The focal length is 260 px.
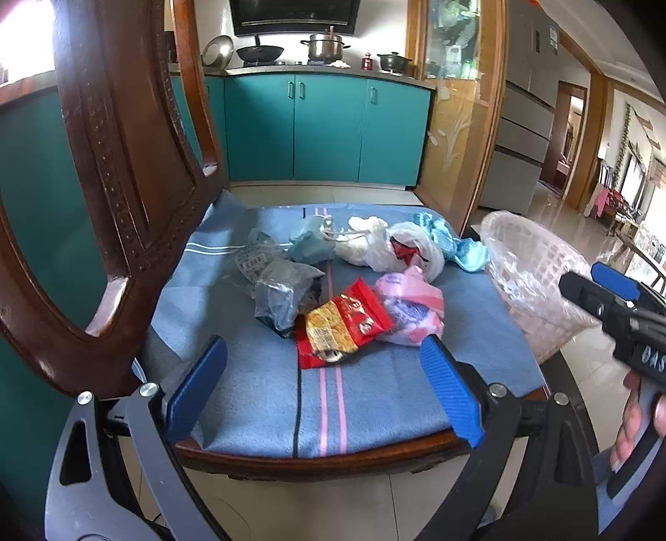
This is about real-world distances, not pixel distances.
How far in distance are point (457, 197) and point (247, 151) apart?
1230 mm

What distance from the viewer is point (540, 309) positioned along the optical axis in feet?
0.72

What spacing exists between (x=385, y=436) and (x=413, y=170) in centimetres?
170.2

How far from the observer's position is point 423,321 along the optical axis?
0.696ft

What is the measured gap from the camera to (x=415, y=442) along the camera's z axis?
0.523 ft

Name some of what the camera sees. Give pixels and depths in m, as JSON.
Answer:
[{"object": "wooden chair", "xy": [117, 175], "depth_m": 0.142}]

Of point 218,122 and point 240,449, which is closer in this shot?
point 240,449

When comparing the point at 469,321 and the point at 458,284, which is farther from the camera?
the point at 458,284

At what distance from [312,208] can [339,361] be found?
27.7cm

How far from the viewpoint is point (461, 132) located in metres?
1.04

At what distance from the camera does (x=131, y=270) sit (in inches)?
6.25

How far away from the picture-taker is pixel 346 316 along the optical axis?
22.4 cm

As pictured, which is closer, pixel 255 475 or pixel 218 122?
pixel 255 475

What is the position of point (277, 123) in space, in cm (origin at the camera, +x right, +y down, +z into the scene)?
(-26.3, -84.6, 130.3)

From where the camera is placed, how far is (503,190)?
145.7 cm

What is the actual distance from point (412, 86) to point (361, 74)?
0.33 metres

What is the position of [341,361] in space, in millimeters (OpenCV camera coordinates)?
(17, 83, 218)

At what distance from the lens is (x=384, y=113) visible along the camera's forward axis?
129.9 cm
